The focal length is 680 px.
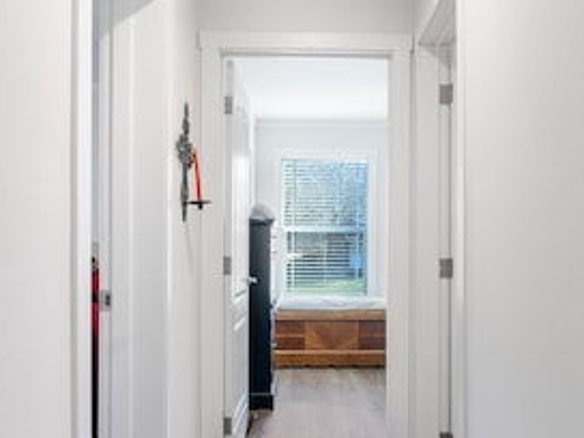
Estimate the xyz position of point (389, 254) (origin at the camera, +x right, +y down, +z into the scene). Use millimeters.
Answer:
(464, 171, 3184)

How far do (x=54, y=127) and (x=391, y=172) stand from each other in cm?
197

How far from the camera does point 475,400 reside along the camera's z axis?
204cm

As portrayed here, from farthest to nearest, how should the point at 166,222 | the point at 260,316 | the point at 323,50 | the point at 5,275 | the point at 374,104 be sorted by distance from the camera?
1. the point at 374,104
2. the point at 260,316
3. the point at 323,50
4. the point at 166,222
5. the point at 5,275

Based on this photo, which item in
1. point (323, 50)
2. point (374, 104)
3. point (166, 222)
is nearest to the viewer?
point (166, 222)

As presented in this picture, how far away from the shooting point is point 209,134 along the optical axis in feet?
10.7

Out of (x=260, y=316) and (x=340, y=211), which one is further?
(x=340, y=211)

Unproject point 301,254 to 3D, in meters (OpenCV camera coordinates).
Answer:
(0.11, 0.40, 7.45)

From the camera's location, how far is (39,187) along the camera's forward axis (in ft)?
4.54

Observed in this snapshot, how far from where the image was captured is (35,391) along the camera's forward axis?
1.34 metres

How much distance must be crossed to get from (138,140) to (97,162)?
169 mm

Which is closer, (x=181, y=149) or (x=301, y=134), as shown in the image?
(x=181, y=149)

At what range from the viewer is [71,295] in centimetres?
154

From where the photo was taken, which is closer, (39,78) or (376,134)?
(39,78)

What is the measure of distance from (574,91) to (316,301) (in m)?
5.46

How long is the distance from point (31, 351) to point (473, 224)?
133 centimetres

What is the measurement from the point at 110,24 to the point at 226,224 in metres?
1.10

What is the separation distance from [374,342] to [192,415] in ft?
11.0

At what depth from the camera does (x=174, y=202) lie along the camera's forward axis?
278cm

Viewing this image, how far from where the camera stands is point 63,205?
151 centimetres

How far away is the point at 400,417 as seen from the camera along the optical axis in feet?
10.3

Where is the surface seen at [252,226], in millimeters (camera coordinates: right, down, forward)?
(-262, 55, 4530)

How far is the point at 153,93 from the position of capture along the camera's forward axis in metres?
2.58
